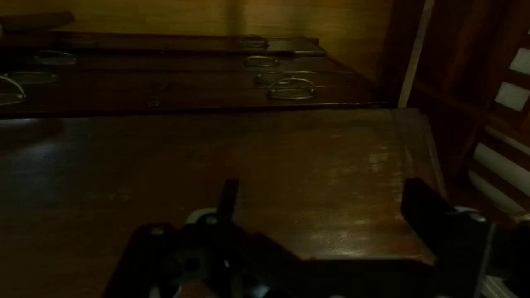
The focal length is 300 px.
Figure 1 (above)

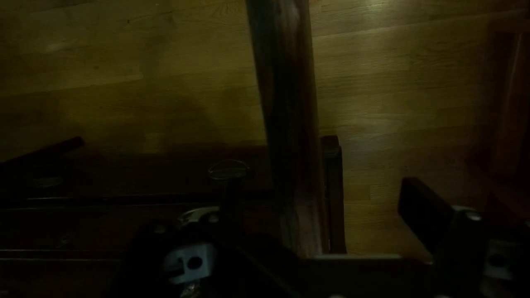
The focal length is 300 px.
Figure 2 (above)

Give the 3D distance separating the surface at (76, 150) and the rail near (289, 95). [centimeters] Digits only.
120
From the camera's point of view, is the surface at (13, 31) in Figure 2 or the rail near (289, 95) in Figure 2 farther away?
surface at (13, 31) in Figure 2
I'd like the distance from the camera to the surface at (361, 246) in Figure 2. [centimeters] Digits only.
106
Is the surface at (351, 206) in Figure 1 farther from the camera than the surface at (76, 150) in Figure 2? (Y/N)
N
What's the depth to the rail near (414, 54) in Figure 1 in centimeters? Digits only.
60
